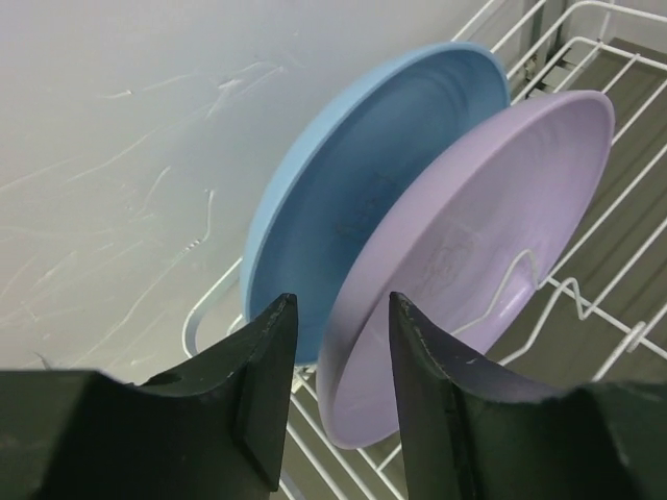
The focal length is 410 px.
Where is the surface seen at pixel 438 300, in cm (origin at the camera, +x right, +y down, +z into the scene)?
(5.1, 2.6, 21.0)

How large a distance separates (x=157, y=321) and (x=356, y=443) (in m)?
0.167

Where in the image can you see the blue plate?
(353,177)

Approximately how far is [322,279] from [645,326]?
0.204 m

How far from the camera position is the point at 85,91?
0.551ft

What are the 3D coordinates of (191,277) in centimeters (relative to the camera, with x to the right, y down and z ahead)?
(-10.1, 1.8, 27.7)

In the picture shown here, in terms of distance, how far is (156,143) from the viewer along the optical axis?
20.3 centimetres

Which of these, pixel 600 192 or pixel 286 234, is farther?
pixel 600 192

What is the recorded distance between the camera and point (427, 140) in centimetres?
23.2

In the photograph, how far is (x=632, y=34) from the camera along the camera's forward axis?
0.318m

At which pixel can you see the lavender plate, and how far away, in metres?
[490, 229], 0.205 metres

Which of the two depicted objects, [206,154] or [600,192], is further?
[600,192]

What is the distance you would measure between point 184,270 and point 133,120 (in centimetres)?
10.9

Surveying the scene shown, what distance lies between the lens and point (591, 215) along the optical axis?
0.945 feet

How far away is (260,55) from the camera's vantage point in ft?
0.690

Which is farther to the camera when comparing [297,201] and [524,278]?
[524,278]

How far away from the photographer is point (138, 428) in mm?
42

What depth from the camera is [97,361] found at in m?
0.266

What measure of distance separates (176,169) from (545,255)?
21.9cm
